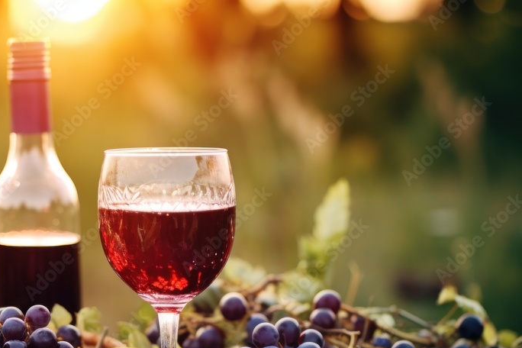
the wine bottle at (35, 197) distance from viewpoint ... 99.4 cm
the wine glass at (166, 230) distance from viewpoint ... 78.1 cm
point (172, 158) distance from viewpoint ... 78.3 cm
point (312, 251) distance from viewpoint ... 103.2 cm
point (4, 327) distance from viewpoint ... 78.3 cm
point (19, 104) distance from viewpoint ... 94.9 cm
